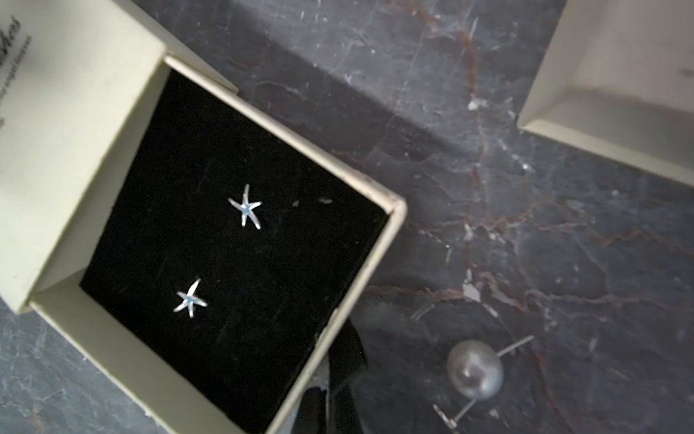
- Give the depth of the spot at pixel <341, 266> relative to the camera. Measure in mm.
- about 105 mm
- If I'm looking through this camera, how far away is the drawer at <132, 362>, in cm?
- about 10.8 cm
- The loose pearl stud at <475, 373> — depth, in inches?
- about 3.6 in
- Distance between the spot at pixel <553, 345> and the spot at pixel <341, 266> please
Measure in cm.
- about 6.0 cm
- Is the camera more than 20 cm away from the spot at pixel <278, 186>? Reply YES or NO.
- NO
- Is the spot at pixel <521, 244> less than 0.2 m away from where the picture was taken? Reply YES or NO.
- YES
